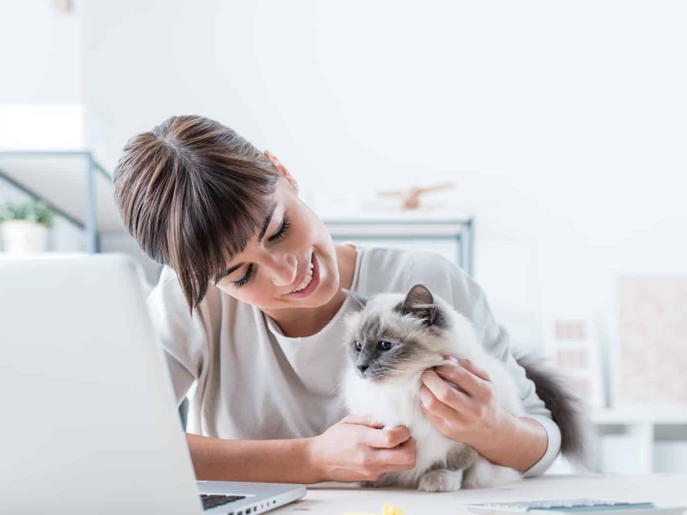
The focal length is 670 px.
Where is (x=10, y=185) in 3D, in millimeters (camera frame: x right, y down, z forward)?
(-1322, -285, 2649)

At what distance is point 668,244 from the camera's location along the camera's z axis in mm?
3536

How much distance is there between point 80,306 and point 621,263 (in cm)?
346

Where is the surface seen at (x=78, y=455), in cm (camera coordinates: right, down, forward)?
(-23, 17, 58)

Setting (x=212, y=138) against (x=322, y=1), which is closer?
(x=212, y=138)

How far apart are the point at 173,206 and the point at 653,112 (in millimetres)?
3332

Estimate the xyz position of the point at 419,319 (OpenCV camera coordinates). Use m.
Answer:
(0.12, 0.10, 1.07)

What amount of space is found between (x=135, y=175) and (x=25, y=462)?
0.51 metres

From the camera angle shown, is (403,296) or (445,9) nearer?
(403,296)

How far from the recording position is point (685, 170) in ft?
11.7

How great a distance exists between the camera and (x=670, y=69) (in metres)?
3.59

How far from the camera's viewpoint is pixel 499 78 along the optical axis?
11.8 feet

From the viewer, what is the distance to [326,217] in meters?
3.12

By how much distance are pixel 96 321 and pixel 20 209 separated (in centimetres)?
208

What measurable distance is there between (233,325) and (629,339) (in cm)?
264

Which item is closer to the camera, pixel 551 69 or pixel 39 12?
pixel 39 12

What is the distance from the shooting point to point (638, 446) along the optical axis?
3179 mm

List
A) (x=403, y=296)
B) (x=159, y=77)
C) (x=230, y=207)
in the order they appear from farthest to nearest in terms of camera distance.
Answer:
(x=159, y=77)
(x=403, y=296)
(x=230, y=207)

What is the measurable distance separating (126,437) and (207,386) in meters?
0.79

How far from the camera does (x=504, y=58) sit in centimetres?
358

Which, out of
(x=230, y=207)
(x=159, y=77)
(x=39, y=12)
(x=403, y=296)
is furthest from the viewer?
(x=159, y=77)

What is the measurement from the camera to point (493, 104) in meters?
3.58

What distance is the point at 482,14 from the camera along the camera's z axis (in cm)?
359
